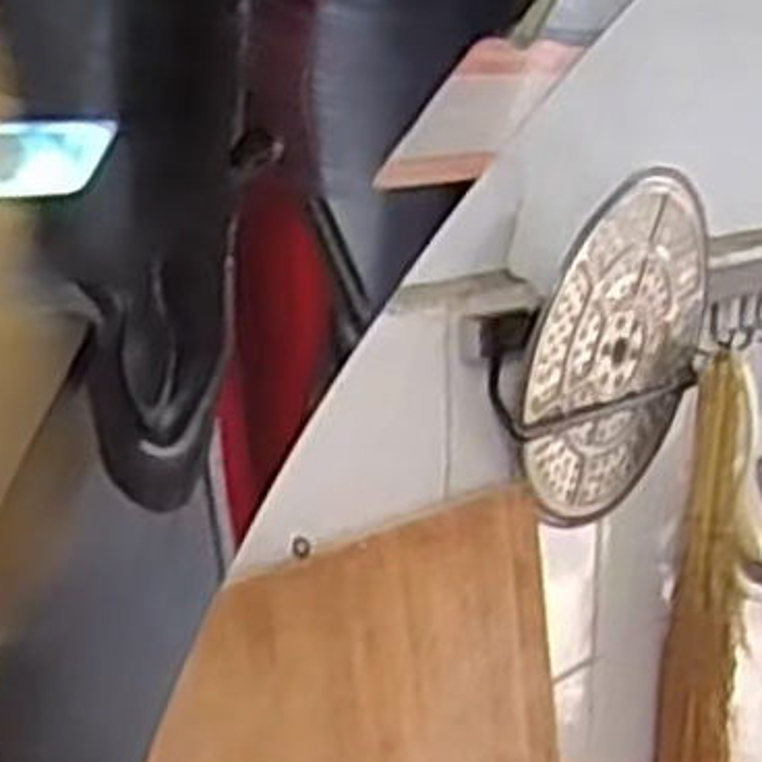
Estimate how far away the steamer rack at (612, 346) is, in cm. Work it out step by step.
Endpoints: (654, 167), (573, 525)
Physical size ≈ 27.2 cm
Size in the image = √((654 − 573)² + (525 − 167)²) = 367 px
Focal length ≈ 1490 px
Distance from the camera = focal length × physical size ÷ size in the image = 1490 × 27.2 ÷ 367 = 110.4 cm
